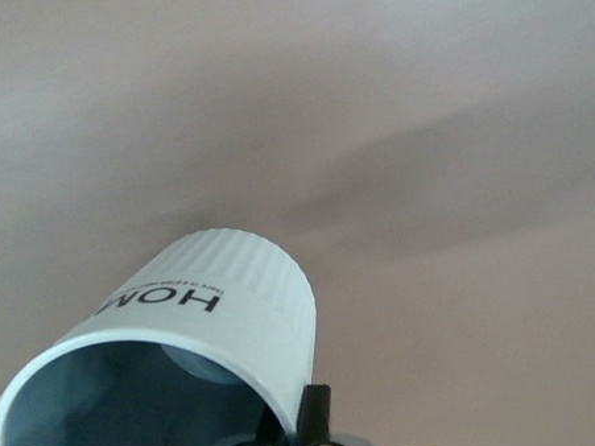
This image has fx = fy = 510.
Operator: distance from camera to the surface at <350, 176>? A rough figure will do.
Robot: 315 mm
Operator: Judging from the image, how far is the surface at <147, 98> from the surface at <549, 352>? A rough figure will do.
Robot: 317 mm
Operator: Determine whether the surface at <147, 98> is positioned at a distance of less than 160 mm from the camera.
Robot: No
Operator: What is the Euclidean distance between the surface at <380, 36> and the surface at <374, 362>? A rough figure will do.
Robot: 220 mm
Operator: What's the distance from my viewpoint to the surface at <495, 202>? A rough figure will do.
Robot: 312 mm
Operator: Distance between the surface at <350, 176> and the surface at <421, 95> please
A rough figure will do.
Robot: 64 mm
